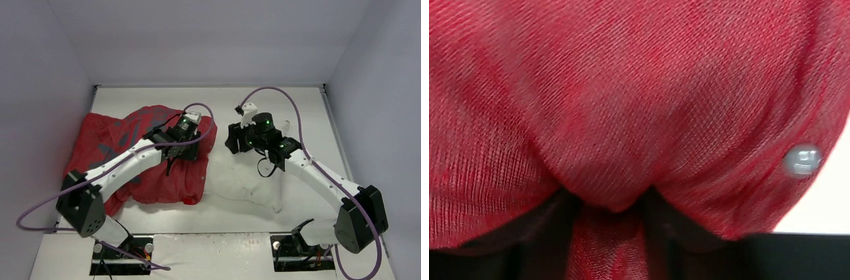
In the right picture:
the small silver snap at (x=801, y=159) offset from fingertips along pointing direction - 0.025 m
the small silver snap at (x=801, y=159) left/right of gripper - right
